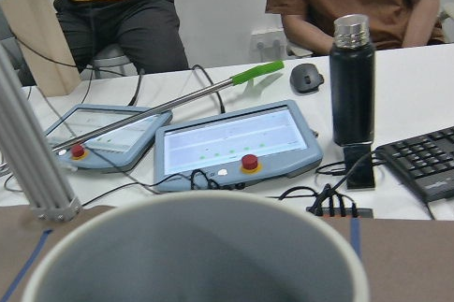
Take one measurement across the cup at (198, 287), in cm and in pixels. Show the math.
Actual size: about 9.4 cm
Edge pixels: (26, 287), (367, 287)
Size in the image = 367 - 26 = 341 px
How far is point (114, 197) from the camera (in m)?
0.813
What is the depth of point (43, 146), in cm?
56.0
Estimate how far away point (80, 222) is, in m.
0.607
